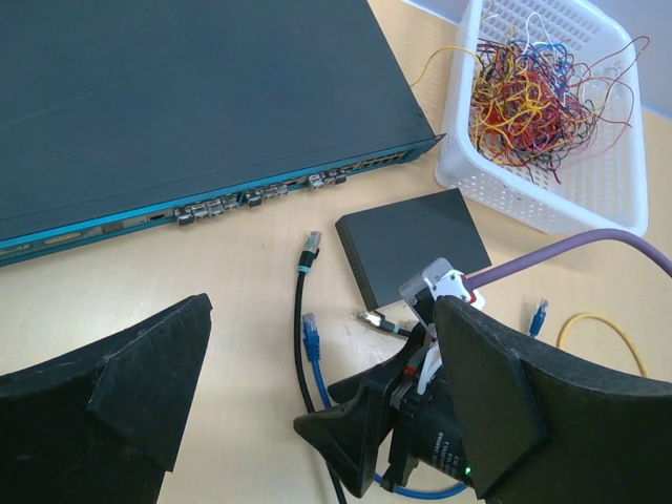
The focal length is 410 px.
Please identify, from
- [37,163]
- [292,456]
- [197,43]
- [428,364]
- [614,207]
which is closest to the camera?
[428,364]

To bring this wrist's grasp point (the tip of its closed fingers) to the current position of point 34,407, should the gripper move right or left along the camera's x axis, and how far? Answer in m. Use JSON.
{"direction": "left", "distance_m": 0.043}

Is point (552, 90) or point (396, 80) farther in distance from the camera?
point (552, 90)

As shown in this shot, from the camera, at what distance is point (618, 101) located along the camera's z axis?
1.776ft

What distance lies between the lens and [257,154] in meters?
0.375

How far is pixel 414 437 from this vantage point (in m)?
0.260

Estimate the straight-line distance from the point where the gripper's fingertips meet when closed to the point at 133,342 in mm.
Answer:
68

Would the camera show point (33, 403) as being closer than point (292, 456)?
Yes

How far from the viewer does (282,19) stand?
42.9 centimetres

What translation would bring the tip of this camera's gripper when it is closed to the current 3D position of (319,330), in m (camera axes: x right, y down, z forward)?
(-0.013, 0.053, 0.245)

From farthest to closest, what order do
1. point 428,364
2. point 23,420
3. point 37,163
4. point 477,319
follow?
point 37,163
point 428,364
point 477,319
point 23,420

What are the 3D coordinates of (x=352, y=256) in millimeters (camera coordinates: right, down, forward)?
(13, -1, 416)

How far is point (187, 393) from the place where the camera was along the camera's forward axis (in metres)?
0.128

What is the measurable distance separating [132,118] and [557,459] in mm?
376

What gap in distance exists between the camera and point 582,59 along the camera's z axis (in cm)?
59.2

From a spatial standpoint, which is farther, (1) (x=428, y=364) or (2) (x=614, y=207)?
(2) (x=614, y=207)

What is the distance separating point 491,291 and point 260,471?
316mm

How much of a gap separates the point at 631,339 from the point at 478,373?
22.53 inches

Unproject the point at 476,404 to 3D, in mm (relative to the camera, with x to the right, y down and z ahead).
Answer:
(37, 39, 109)

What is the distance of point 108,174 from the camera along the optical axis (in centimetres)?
32.3

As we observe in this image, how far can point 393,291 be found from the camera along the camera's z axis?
408 mm

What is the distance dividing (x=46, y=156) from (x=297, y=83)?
0.231m

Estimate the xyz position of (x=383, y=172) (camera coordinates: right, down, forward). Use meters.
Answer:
(0.052, -0.098, 0.475)

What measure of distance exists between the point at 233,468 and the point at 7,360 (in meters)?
0.189

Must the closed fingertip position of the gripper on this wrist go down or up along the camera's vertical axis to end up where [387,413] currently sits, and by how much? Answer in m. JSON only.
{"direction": "down", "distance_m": 0.082}

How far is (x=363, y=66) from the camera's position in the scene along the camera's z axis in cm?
45.1

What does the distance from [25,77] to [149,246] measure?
0.159 m
